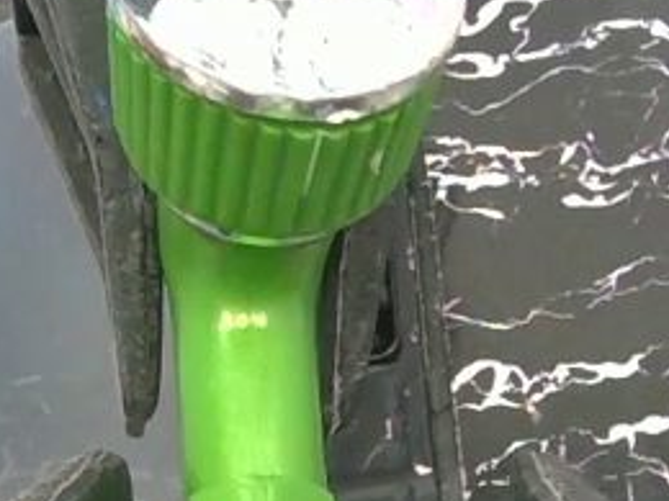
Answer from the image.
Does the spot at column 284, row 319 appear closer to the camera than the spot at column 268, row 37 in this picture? no
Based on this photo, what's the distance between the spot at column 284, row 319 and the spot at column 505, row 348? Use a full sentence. The Euclidean distance from the spot at column 284, row 319 to the spot at column 505, row 348 measures 0.410 m.
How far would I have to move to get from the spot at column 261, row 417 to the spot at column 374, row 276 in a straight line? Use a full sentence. The 3D distance between the spot at column 261, row 417 and the spot at column 374, row 276 comes to 0.034 m.
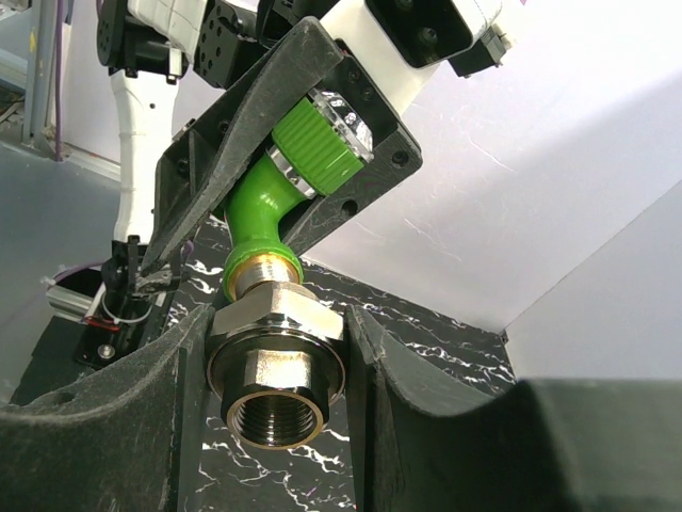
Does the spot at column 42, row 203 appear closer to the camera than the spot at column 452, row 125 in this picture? yes
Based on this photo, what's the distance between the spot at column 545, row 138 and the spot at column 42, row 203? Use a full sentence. The Euclidean distance from the spot at column 545, row 138 to the spot at column 42, row 203 measures 0.813 m.
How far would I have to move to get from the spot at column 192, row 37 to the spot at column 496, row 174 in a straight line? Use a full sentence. The 3D distance between the spot at column 192, row 37 and the spot at column 496, row 174 comes to 0.613 m.
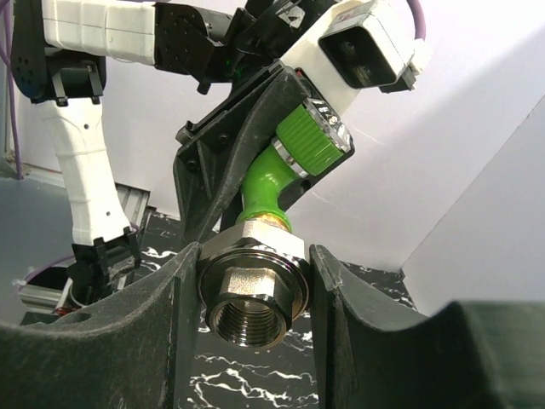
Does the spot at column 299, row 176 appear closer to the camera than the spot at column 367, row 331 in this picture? no
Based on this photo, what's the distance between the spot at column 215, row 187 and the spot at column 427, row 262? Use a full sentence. The Euclidean distance from the spot at column 215, row 187 to the spot at column 427, row 262 measures 0.906 m.
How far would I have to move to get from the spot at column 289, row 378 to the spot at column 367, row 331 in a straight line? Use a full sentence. The 3D distance between the spot at column 289, row 378 and the spot at column 367, row 331 comes to 0.637 m.
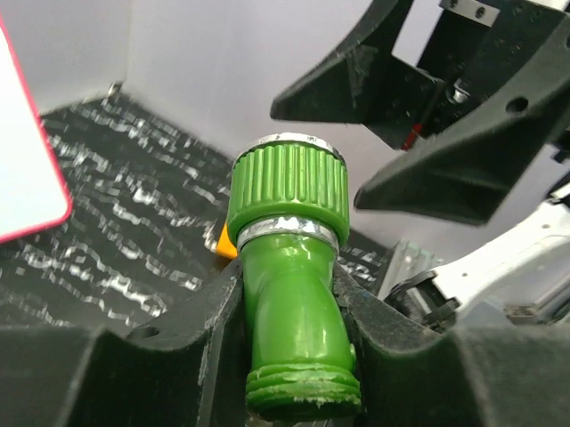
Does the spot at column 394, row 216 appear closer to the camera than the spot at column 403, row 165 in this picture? no
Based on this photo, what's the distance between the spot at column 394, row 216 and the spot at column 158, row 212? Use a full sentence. The Euclidean distance from the spot at column 394, row 216 to the spot at column 158, row 212 measures 0.458 m.
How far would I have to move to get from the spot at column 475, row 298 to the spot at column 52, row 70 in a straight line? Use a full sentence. The 3D distance between the spot at column 475, row 298 and the spot at column 52, row 70 comes to 0.833 m.
